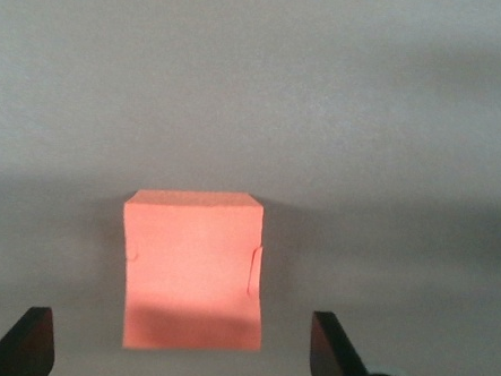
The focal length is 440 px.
1. How far left/right must the TCP travel to sit in line with the orange block in inches?
Should be 0.1in right.
2. up or down, gripper frame, gripper line to the orange block, how far
(Unit: inches)
It's 0.8in up.
3. how far is the orange block in front of gripper along the direction its pointing
(Unit: inches)
Approximately 0.8in.
